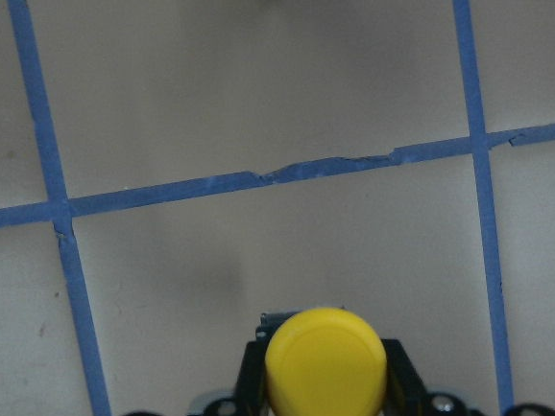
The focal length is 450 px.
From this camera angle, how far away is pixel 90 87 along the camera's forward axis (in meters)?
0.237

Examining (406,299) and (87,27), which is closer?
(87,27)

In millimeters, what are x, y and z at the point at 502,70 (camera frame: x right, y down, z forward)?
(130, -79, 253)

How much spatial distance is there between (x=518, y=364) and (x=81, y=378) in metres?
0.258

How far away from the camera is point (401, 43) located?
24.7 cm

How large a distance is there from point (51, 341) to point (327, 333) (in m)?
0.179

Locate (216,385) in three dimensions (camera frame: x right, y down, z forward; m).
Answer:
(-0.035, 0.102, 0.257)

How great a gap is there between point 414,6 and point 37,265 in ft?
0.821

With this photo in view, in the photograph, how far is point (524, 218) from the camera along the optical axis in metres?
0.263

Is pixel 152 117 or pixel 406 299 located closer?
pixel 152 117

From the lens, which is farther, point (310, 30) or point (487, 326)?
point (487, 326)

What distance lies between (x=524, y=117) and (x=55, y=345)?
29.6 cm

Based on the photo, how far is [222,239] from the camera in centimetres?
25.0

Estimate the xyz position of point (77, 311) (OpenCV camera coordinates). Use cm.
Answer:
(-11.0, 5.7, 24.7)

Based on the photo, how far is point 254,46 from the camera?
0.241m

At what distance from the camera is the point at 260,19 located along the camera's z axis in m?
0.240

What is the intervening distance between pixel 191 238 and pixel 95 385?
99 mm

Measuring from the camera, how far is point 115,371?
0.252 metres

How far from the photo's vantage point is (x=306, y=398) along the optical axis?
0.136 meters

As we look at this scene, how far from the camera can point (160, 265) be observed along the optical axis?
249mm

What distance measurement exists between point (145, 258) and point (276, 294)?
0.075 metres
